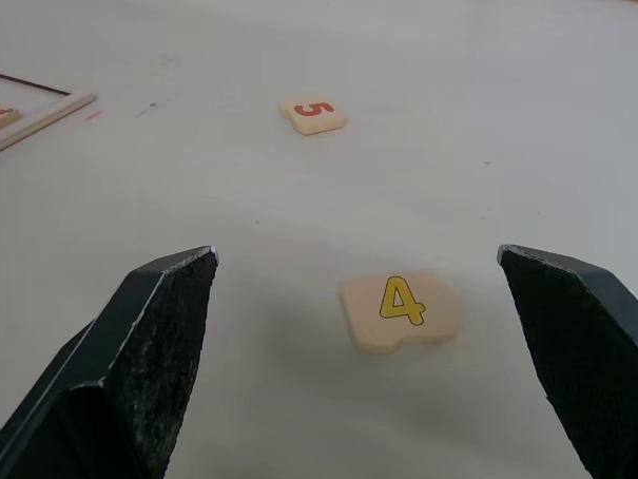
What's the camera depth reading for pixel (156, 374), in mm? Reply in plain English.
Estimated at 68 millimeters.
Pick the nearer of pixel (554, 403) and pixel (325, 338). Reply in plain English.
Should be pixel (554, 403).
Tell which is farther away: pixel (73, 377) or pixel (353, 358). Reply in plain English.
pixel (353, 358)
